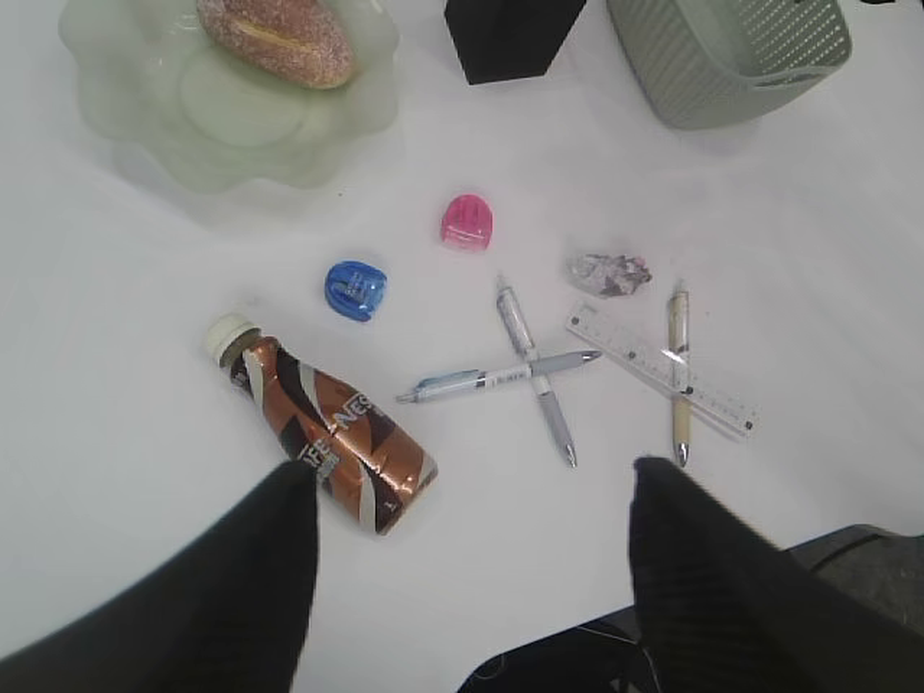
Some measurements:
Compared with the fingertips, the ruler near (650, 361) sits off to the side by 13.8 cm to the right.
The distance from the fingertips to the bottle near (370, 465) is 30.1 cm.
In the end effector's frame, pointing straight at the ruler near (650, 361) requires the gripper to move down.
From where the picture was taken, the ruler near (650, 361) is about 54.4 cm away.
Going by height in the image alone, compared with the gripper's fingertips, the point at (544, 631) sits lower.
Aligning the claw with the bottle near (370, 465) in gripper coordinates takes 5.8 cm to the left and 15.3 cm down.
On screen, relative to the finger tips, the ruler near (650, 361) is higher.
